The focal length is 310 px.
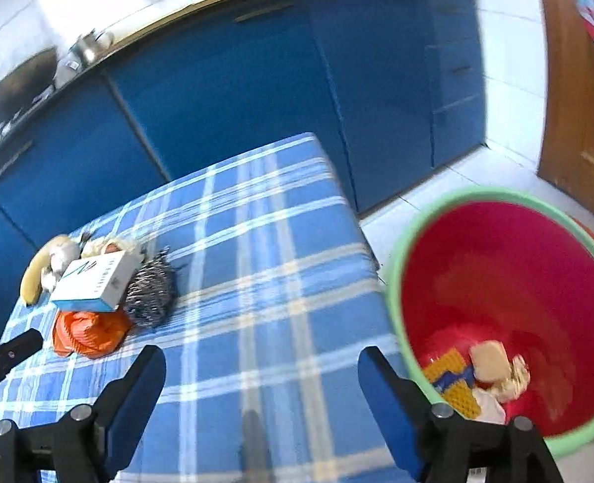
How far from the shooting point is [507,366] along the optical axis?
0.310 metres

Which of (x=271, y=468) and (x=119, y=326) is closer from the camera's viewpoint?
(x=271, y=468)

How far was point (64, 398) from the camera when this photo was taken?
7.83 inches

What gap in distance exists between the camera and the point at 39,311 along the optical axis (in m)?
0.312

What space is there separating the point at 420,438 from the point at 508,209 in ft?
0.933

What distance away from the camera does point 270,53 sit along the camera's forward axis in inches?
23.75

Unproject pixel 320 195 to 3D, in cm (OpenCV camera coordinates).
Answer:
(2.3, -4.6, 29.9)

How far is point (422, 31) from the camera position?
28.66 inches

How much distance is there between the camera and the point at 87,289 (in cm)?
20.3

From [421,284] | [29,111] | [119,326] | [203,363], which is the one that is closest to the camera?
[203,363]

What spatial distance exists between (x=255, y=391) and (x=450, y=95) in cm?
114.5

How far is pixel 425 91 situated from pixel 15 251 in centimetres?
128.1

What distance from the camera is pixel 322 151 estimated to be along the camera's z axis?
1.229 ft

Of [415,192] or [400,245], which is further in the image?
[415,192]

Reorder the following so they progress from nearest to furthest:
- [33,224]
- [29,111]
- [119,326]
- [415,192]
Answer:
[119,326] < [29,111] < [33,224] < [415,192]

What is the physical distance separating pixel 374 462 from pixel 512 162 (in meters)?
1.384

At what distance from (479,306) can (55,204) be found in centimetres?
83.1

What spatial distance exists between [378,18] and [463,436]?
911 mm

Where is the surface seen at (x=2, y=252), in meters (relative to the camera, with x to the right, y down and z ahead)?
(-0.729, 0.006, 0.493)

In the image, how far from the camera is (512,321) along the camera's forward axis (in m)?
0.325

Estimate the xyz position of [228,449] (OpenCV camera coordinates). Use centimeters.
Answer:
(-3.9, 12.5, 14.9)

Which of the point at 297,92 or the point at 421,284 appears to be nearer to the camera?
the point at 421,284

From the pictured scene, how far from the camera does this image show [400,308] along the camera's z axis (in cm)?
21.0
